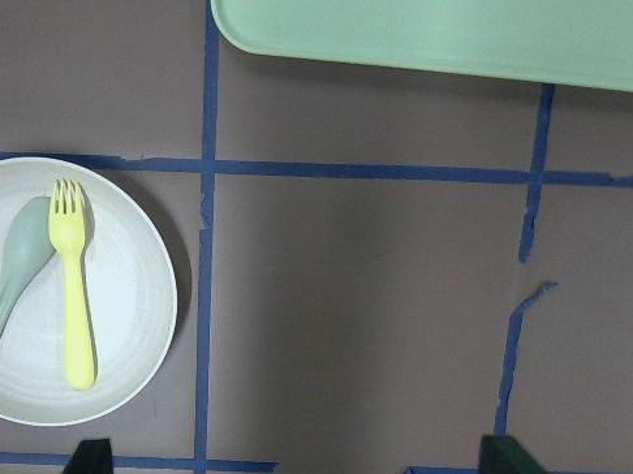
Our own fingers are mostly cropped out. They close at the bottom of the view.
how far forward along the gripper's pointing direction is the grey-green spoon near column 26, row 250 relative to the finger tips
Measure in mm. 289 millimeters
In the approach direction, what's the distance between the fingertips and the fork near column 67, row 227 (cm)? 28.6 centimeters
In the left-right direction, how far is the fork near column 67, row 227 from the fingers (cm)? left: 14.9 centimeters
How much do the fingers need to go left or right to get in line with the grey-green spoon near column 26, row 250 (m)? left: 0.181 meters
